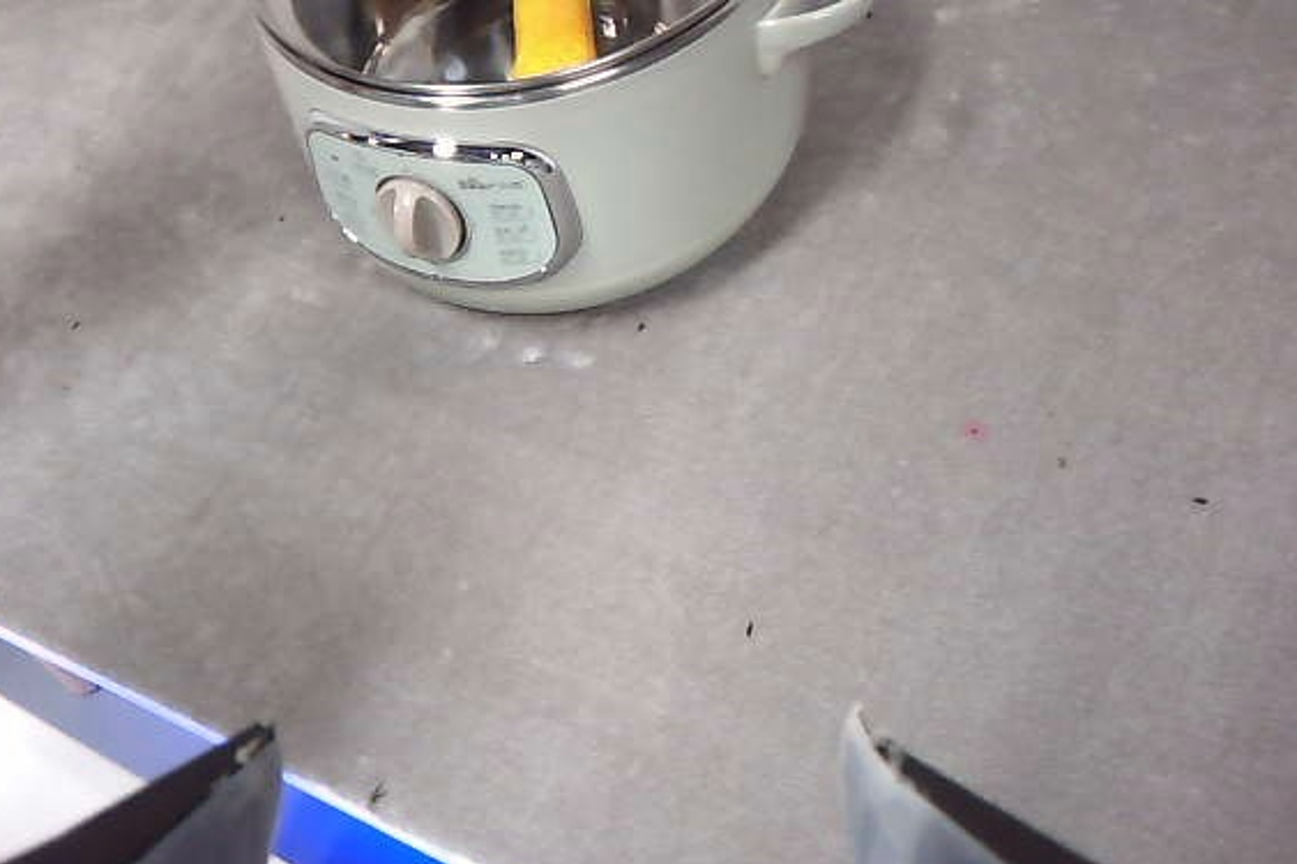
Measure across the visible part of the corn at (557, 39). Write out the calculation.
Real size ~ 3.9 cm
Edge pixels: (514, 39), (595, 39)
Size in pixels = 595 - 514 = 81 px
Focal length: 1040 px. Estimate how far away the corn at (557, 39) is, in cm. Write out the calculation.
Depth = focal length * real size / size in pixels = 1040 * 3.9 / 81 = 50.1 cm
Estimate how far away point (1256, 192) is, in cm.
47.4
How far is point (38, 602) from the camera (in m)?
0.472
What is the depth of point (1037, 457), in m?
0.431
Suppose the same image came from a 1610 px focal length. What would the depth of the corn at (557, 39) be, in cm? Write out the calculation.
Depth = focal length * real size / size in pixels = 1610 * 3.9 / 81 = 77.5 cm
